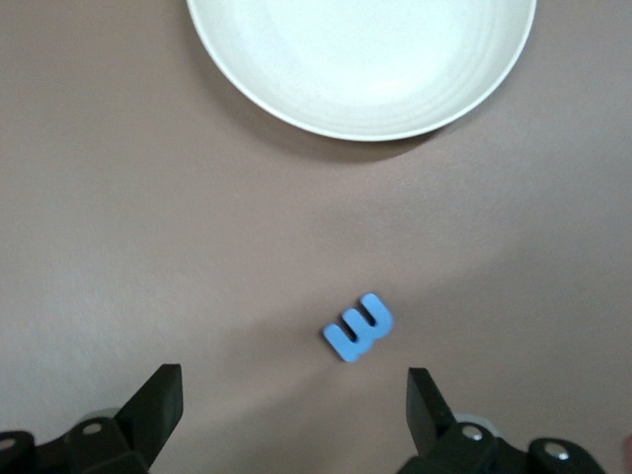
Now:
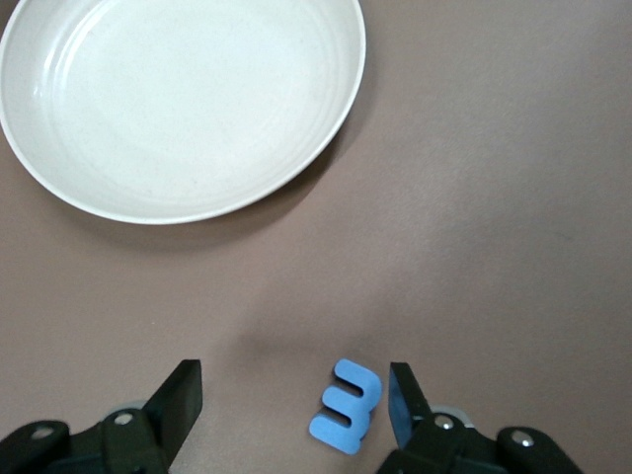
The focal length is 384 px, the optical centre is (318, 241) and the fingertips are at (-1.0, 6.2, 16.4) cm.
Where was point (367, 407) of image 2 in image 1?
[375, 335]
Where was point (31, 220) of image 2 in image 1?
[166, 57]
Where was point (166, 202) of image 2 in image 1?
[288, 101]
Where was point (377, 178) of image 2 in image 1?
[465, 168]
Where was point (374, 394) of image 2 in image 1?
[384, 328]
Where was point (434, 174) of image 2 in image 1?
[509, 188]
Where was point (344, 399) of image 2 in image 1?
[360, 322]
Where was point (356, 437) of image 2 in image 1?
[357, 352]
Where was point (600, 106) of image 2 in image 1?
out of view
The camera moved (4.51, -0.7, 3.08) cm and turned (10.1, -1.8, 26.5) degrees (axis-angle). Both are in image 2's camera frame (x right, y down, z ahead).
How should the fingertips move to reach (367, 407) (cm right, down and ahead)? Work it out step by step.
Match in image 1: (375, 335)
Lens distortion: small
With the camera's turn undone = (375, 335) rotated by (-10.1, 1.8, -26.5) degrees = (445, 368)
Parallax in x = 445 − 367 = 78 px
Pixels from centre = 445 − 318 = 127 px
Depth = (focal length × move right − pixels from centre × move ahead) / parallax = (384 × 4.51 − 127 × 3.08) / 78 = (1731.84 − 391.16) / 78 = 1340.68 / 78 = 17.2 cm
Right of the camera = (x − centre x) × depth / focal length = (367 − 318) × 17.2 / 384 = 2.2 cm
Down from the camera = (y − centre y) × depth / focal length = (407 − 241) × 17.2 / 384 = 7.4 cm
From the fingertips = (right, down, depth) − fingertips = (2.2, 7.4, 17.2) − (-1.0, 6.2, 16.4) = (3.2, 1.2, 0.8) cm
Between the fingers? maybe
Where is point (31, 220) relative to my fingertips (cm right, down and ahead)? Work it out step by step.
Match in image 1: (166, 57)
Lens distortion: small
With the camera's turn undone = (166, 57) rotated by (-10.1, 1.8, -26.5) degrees = (139, 211)
Parallax in x = 139 − 31 = 108 px
Pixels from centre = 139 − 318 = -179 px
Depth = (focal length × move right − pixels from centre × move ahead) / parallax = (384 × 4.51 − (-179) × 3.08) / 108 = (1731.84 − (-551.32)) / 108 = 2283.16 / 108 = 21.1 cm
Right of the camera ≈ -16.0 cm
Down from the camera ≈ -1.1 cm
From the fingertips = (right, down, depth) − fingertips = (-16.0, -1.1, 21.1) − (-1.0, 6.2, 16.4) = (-15.0, -7.3, 4.7) cm
Between the fingers? no
